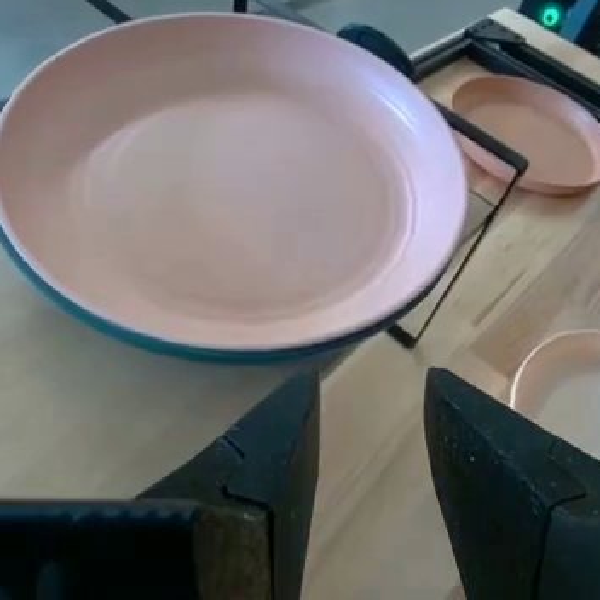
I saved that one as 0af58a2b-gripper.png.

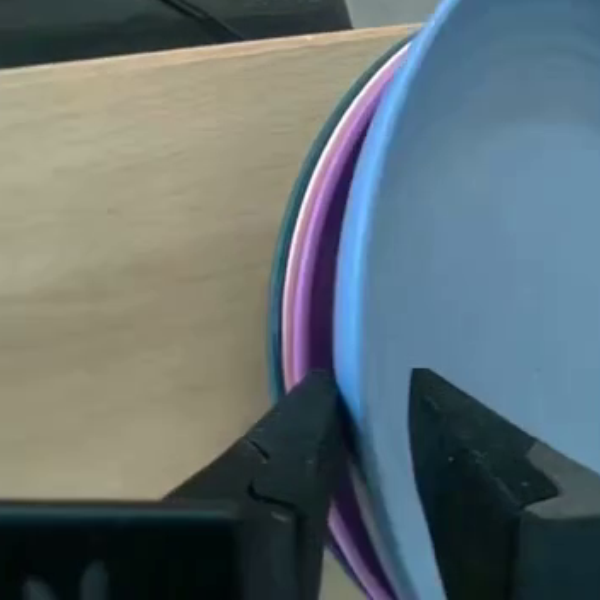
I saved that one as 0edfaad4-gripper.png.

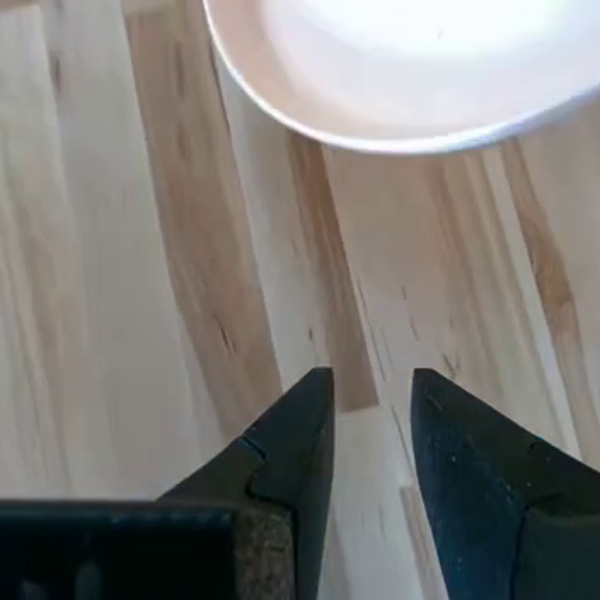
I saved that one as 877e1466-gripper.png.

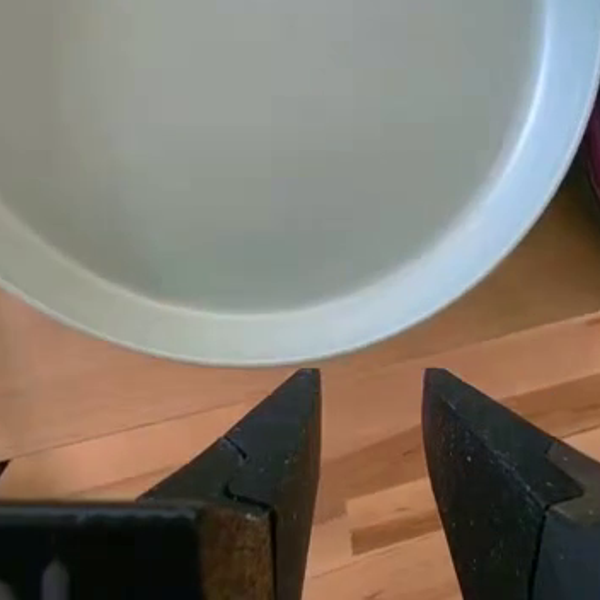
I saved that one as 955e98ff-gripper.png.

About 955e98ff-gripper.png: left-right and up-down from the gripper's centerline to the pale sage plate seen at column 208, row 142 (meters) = left 0.05 / up 0.04
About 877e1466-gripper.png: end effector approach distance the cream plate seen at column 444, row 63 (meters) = 0.07
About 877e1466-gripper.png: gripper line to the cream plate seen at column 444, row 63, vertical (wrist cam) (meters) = up 0.06
